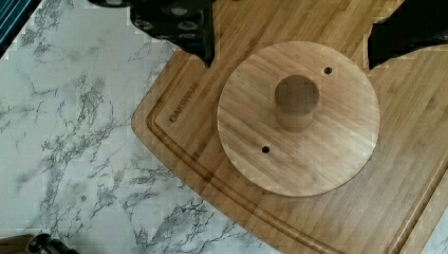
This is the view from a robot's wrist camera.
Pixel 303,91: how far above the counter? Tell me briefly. Its height is 11 cm.
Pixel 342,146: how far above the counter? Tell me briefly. Its height is 4 cm.
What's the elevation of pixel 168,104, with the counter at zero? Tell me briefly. Its height is 2 cm.
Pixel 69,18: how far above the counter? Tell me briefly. It's 0 cm up.
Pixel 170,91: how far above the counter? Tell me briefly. Its height is 2 cm.
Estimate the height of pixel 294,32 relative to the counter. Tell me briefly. It's 2 cm up.
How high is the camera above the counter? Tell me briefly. The camera is at 33 cm.
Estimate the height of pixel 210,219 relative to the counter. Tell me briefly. Its height is 0 cm.
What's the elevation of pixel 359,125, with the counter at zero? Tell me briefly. Its height is 4 cm.
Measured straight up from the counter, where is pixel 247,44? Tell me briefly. It's 2 cm up.
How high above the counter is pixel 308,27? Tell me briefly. It's 2 cm up.
